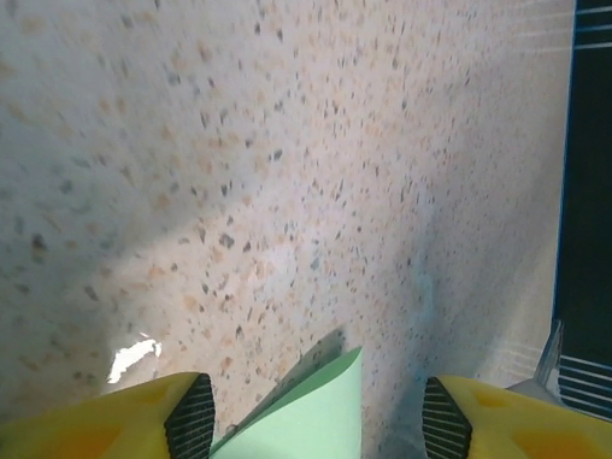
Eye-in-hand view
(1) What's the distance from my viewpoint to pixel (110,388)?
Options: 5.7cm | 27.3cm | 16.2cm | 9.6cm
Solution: 9.6cm
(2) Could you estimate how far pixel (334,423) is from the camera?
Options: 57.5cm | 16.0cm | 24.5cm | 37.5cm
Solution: 16.0cm
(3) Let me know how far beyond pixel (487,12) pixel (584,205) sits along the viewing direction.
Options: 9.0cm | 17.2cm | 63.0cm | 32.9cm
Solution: 32.9cm
